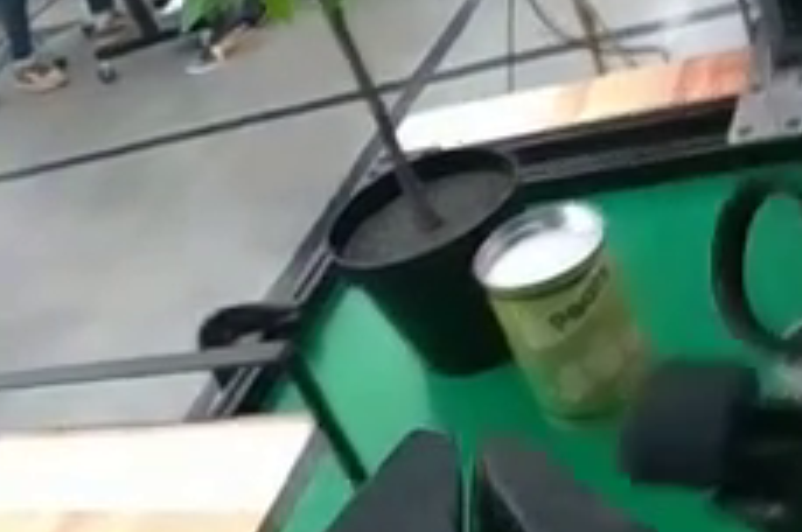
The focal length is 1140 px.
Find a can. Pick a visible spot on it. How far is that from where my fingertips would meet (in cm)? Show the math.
Where the fingertips would meet: pixel (466, 479), depth ≈ 11.0 cm
Can: pixel (548, 281), depth ≈ 55.5 cm
Forward = object depth − fingertip depth = 55.5 − 11.0 = 44.5 cm
Right of the fingertips ≈ 8.1 cm
Down from the fingertips ≈ -1.9 cm
Distance = √(forward² + right² + down²) = √(44.5² + 8.1² + (-1.9)²) = 45.3 cm
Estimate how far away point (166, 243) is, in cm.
326.9
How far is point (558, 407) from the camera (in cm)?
59.9
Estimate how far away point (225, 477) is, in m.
0.435
